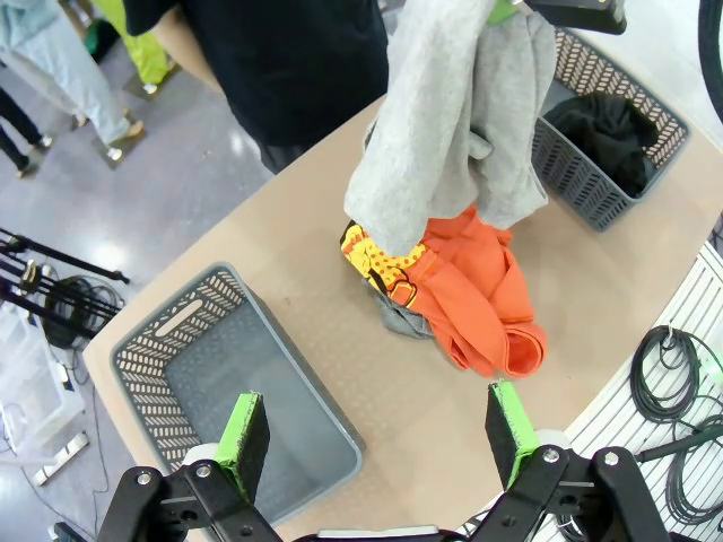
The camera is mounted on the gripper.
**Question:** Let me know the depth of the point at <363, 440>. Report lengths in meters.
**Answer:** 0.513 meters.

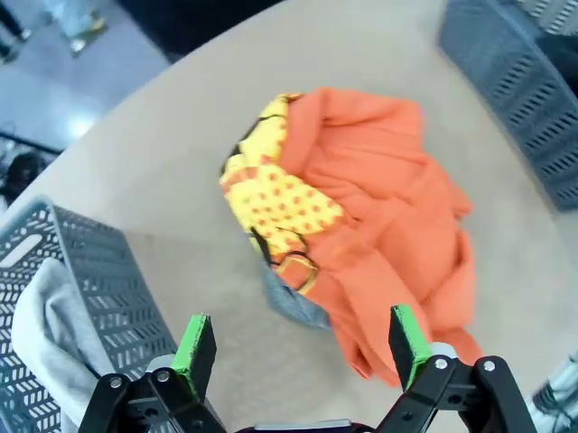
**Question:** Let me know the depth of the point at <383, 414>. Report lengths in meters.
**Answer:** 0.291 meters.

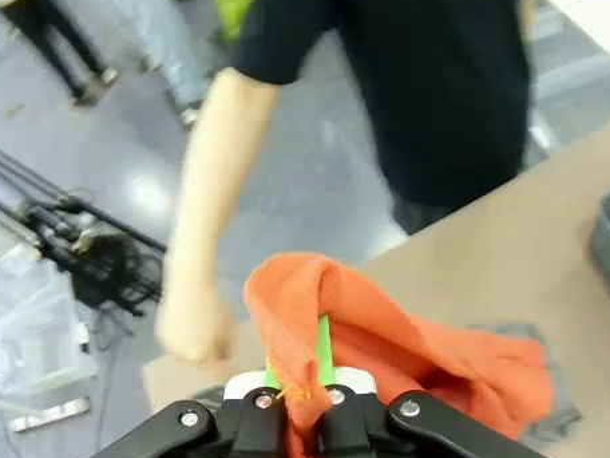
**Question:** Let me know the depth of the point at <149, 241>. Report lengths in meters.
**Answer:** 1.759 meters.

